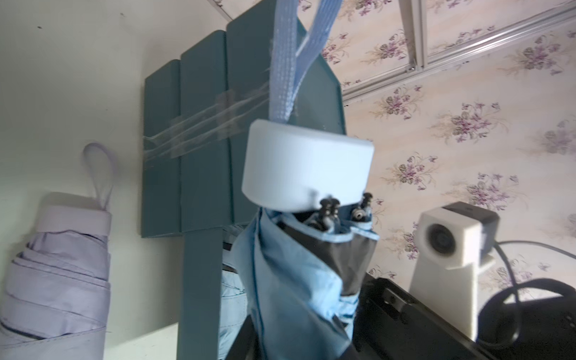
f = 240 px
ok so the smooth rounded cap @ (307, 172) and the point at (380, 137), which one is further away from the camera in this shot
point at (380, 137)
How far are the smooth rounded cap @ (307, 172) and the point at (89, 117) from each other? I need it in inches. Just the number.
12.8
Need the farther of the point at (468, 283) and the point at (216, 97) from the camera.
point at (216, 97)
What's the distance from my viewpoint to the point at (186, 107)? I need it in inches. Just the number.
11.5
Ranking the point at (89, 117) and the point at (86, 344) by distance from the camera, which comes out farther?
point at (89, 117)
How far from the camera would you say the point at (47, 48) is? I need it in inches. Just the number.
10.5
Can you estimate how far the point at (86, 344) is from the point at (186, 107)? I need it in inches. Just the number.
9.3
